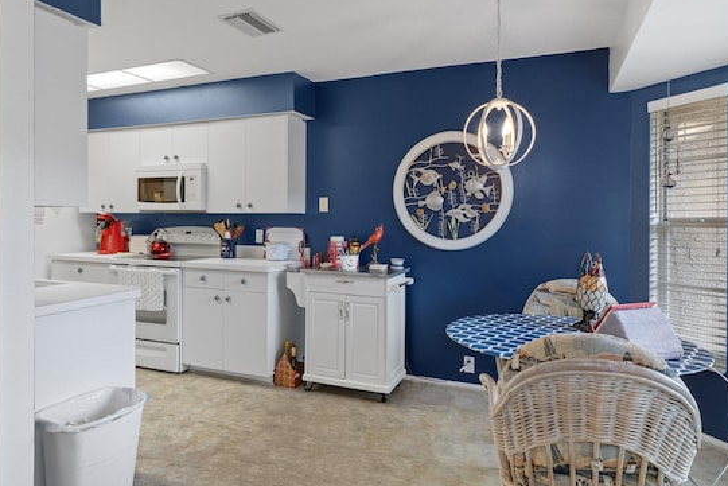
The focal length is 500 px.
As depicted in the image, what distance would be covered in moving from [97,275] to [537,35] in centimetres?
391

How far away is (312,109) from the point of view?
4.11 meters

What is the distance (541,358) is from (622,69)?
86.0 inches

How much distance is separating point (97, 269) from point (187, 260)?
30.0 inches

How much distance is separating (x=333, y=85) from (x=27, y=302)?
2.99 meters

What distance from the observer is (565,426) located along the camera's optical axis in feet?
4.75

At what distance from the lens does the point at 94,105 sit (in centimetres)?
461

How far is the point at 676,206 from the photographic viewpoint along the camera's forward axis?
10.4 ft

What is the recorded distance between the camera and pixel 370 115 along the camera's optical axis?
399 cm

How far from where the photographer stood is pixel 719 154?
2.93m

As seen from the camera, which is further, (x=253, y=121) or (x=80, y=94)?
(x=253, y=121)

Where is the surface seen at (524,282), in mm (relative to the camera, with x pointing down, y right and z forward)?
(276, 1133, 3620)

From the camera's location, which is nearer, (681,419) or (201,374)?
(681,419)

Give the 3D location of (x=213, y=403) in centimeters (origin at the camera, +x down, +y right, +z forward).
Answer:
(110, -103, 338)

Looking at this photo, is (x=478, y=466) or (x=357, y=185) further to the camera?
(x=357, y=185)

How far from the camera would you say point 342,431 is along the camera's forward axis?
3.00 meters

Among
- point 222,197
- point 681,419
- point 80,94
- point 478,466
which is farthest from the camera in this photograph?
point 222,197

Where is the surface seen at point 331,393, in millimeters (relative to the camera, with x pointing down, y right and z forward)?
(1094, -239, 3636)

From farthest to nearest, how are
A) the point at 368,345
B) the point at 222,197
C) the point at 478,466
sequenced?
the point at 222,197 → the point at 368,345 → the point at 478,466

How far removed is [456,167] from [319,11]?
5.03 ft

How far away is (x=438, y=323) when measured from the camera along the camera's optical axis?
12.6 feet

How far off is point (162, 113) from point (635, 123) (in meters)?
3.71

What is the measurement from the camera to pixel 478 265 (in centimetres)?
373
